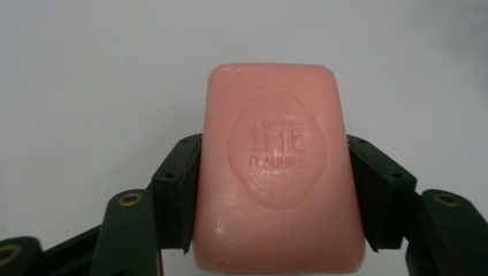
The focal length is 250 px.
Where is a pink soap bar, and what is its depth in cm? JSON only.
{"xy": [279, 219], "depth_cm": 6.9}
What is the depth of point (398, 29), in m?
0.21
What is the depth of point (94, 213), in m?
0.14
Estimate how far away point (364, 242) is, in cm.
7.4
